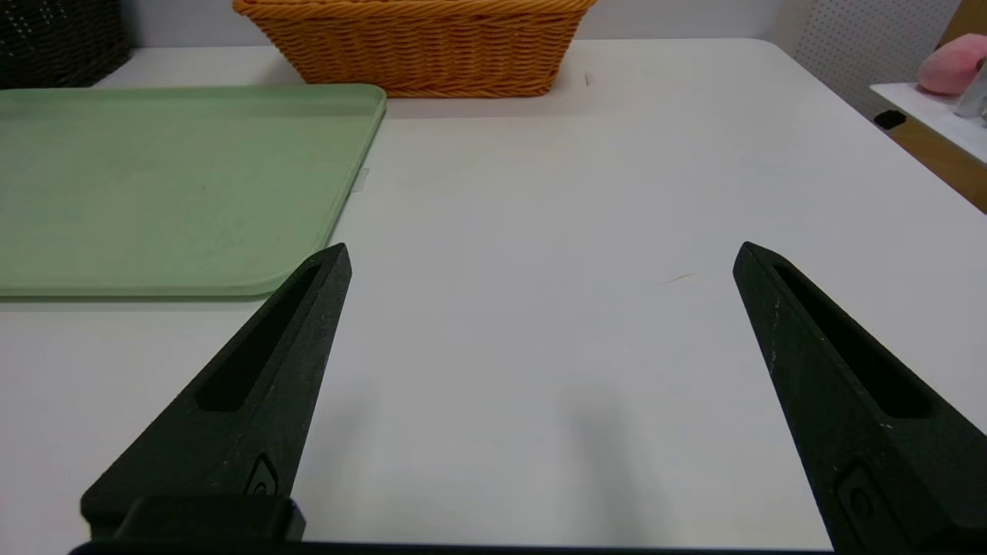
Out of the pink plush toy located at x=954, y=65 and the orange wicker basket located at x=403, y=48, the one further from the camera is the pink plush toy.
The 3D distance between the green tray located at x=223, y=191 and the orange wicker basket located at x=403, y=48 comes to 187mm.
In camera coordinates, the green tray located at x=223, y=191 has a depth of 341mm.
